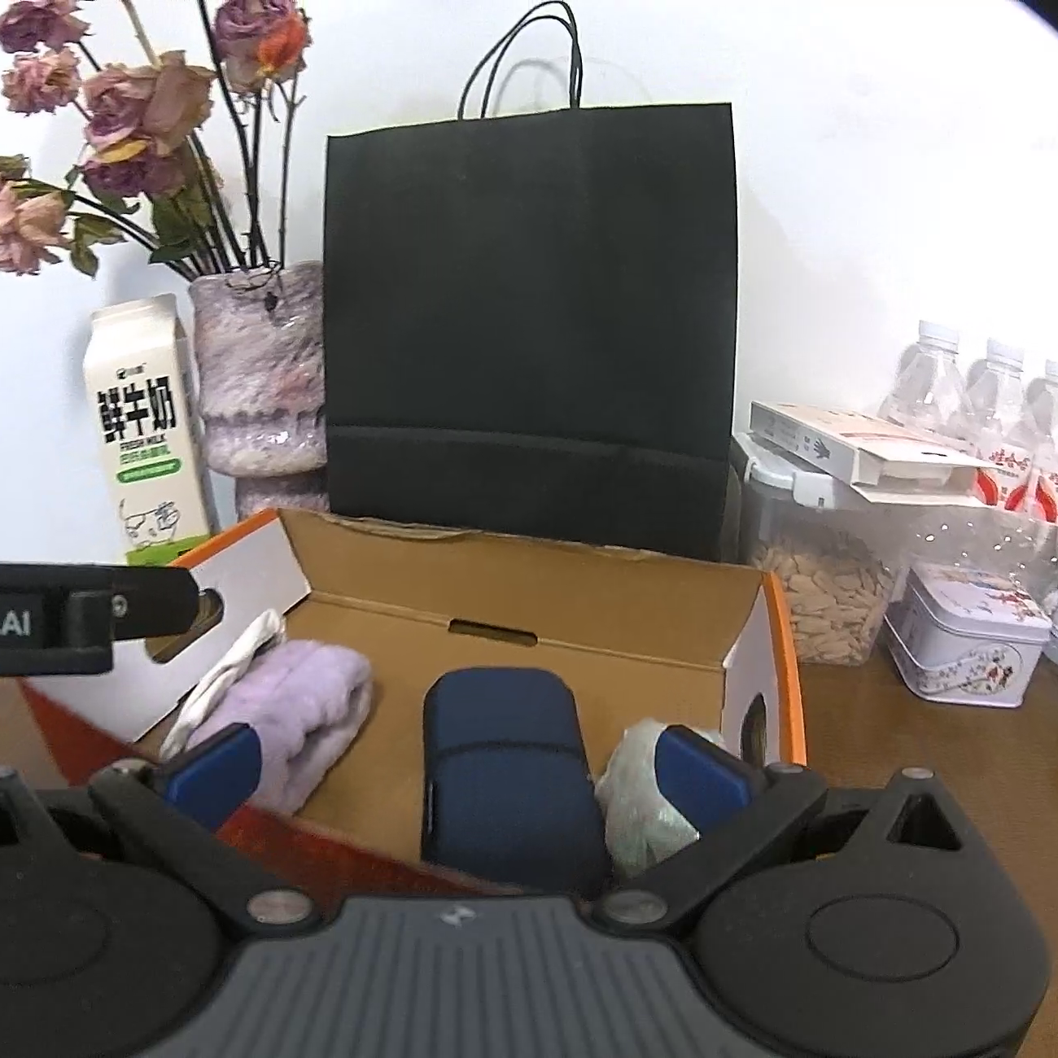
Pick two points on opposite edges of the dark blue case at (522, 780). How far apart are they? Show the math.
Real size: about 6.7 cm
Edges: (424, 779), (591, 781)
Size in pixels = sqrt((591 - 424)^2 + (781 - 779)^2) = 167 px
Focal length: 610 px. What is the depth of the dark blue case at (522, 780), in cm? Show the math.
Depth = focal length * real size / size in pixels = 610 * 6.7 / 167 = 24.5 cm
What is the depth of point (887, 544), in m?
0.291
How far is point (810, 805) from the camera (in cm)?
7.3
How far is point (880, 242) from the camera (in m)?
0.297
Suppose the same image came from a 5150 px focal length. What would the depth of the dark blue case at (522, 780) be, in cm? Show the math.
Depth = focal length * real size / size in pixels = 5150 * 6.7 / 167 = 206.6 cm
